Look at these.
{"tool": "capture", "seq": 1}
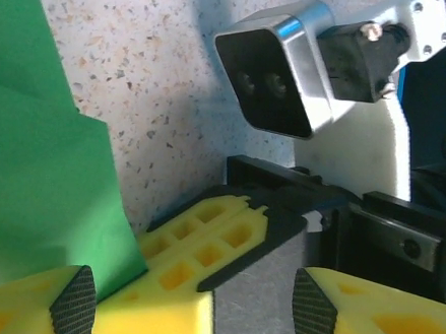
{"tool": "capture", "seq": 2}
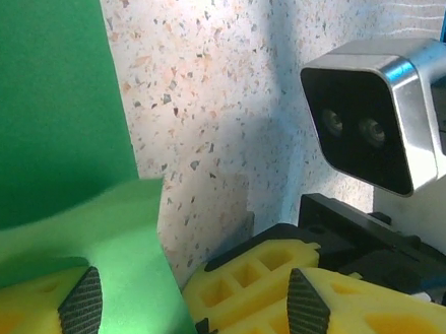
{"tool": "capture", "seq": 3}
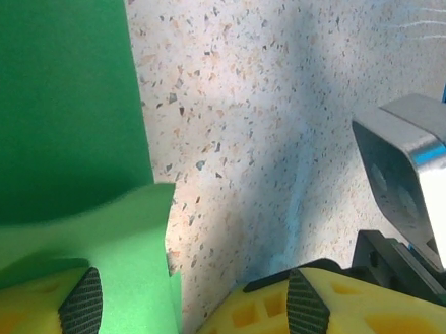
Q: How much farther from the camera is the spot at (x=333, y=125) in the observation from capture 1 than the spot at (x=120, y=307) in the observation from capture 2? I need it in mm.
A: 49
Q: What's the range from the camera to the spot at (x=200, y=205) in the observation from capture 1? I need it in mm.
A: 152
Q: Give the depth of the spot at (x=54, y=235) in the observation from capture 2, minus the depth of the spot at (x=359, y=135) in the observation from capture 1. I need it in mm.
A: -59
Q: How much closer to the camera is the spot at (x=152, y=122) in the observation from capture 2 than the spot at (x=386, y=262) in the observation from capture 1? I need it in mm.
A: 29
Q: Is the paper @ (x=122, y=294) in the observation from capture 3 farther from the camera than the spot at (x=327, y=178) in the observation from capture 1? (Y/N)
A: N.
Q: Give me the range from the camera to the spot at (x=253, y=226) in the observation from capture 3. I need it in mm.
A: 166
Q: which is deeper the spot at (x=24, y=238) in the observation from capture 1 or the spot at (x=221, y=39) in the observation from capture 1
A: spot at (x=221, y=39) in the observation from capture 1
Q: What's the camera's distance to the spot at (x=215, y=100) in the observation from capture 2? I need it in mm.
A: 130
